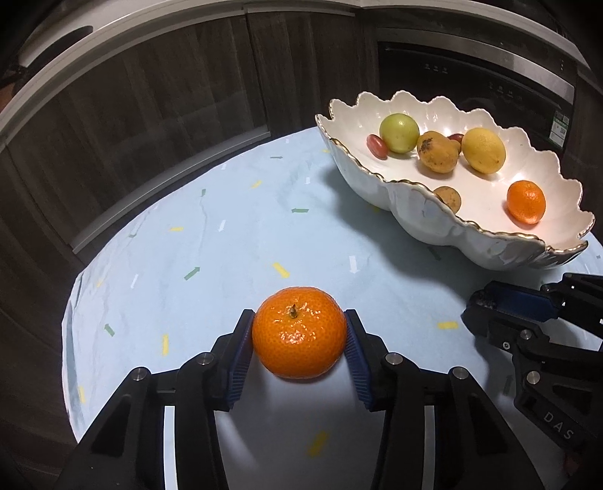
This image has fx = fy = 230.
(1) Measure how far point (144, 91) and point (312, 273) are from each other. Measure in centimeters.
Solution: 48.7cm
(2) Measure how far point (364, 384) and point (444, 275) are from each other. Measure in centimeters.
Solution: 10.8cm
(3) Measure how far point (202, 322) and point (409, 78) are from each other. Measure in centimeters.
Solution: 76.5cm
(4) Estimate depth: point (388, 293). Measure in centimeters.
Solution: 13.7cm
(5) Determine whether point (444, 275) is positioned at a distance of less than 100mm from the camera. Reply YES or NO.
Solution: NO
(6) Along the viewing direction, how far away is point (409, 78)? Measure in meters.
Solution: 0.470m
